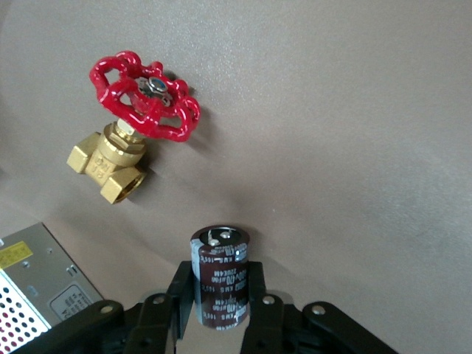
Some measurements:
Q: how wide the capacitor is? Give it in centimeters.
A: About 2.7 cm
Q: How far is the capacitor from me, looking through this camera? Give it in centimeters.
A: About 14.0 cm
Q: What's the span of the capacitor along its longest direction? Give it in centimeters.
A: About 5.4 cm
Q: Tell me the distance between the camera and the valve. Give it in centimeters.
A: About 14.5 cm
